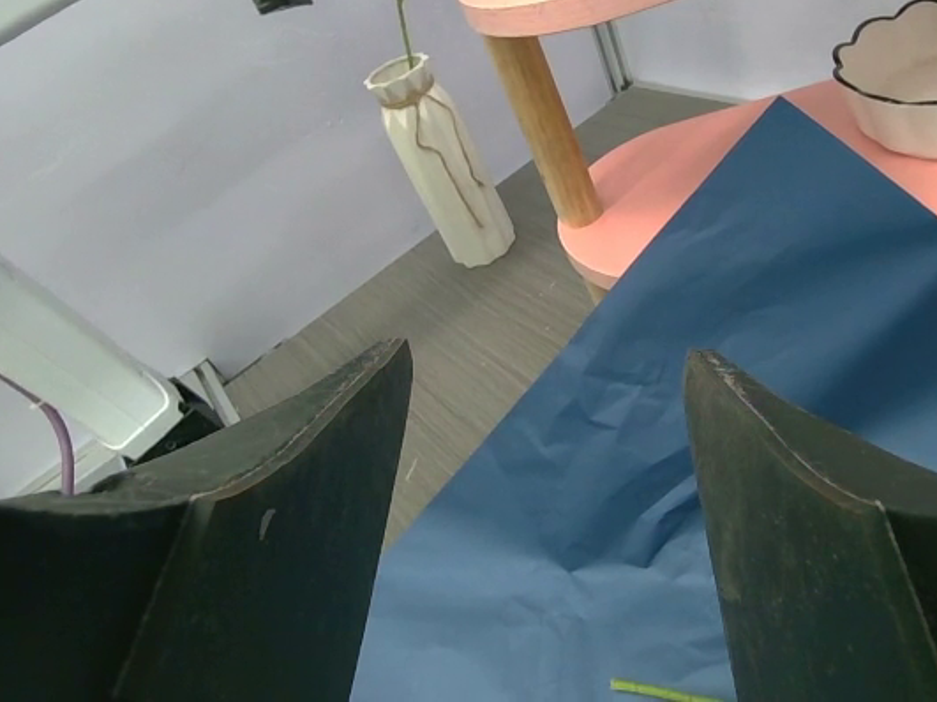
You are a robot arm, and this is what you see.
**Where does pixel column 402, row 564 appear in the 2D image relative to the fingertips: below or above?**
Below.

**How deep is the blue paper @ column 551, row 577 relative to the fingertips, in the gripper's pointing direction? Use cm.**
Approx. 7 centimeters.

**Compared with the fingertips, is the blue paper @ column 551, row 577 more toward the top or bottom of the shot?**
Bottom.

